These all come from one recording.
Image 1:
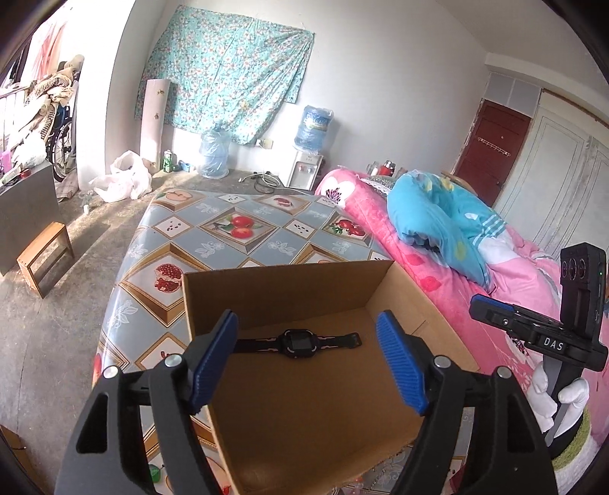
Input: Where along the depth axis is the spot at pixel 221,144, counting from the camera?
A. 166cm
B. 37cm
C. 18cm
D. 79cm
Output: A
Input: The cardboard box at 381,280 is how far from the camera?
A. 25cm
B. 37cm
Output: B
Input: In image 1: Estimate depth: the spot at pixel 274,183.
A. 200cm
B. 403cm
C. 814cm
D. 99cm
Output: A
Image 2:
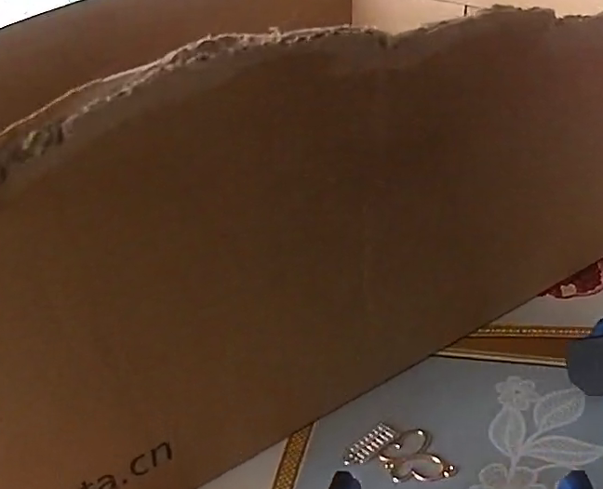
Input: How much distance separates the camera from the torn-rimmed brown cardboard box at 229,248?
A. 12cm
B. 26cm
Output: A
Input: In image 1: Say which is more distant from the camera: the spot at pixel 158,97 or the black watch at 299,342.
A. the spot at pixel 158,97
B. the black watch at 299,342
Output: A
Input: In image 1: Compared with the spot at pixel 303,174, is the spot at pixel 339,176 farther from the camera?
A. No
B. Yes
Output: A
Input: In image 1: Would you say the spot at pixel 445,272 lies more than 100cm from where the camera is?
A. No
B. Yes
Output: A
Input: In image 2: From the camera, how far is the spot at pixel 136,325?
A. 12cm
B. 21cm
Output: A
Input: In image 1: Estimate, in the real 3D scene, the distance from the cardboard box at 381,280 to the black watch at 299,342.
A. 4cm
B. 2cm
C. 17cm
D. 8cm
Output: C
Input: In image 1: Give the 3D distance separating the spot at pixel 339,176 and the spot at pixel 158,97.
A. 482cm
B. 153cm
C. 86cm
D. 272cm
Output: B
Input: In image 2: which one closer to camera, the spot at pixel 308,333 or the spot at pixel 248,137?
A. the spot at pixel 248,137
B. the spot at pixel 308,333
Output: A
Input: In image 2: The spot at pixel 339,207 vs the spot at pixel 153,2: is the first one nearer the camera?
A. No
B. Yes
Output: B
